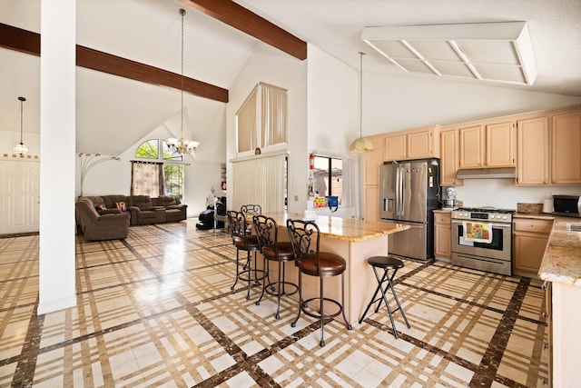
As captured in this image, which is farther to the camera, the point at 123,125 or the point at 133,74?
the point at 123,125

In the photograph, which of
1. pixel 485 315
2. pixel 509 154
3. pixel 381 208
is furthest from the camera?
pixel 381 208

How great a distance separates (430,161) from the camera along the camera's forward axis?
4719 millimetres

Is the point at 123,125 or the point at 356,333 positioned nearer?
the point at 356,333

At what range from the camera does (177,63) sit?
22.4ft

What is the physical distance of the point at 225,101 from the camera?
8.11 m

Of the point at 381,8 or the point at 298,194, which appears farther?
the point at 298,194

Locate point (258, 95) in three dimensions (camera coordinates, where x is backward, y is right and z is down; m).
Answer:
(-6.80, -0.83, -2.54)

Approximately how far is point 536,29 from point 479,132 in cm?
225

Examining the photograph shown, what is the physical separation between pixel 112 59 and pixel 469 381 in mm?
8354

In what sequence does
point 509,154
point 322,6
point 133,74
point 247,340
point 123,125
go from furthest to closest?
point 123,125, point 133,74, point 509,154, point 322,6, point 247,340

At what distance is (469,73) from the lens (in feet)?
12.3

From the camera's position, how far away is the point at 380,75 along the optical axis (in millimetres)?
5883

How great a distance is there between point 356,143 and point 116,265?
4481 millimetres

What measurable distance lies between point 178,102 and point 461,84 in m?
7.32

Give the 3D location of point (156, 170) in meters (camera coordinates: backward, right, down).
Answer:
(-10.27, -5.24, -0.92)

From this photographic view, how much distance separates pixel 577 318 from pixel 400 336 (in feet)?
4.53

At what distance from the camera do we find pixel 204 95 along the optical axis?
768 centimetres

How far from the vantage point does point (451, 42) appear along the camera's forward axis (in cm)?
284

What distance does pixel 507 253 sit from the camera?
3918mm

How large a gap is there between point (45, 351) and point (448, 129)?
5.98 m

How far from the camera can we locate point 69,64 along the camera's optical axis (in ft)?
9.48

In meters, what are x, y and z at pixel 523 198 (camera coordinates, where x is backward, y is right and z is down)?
(-4.27, 3.78, 0.07)
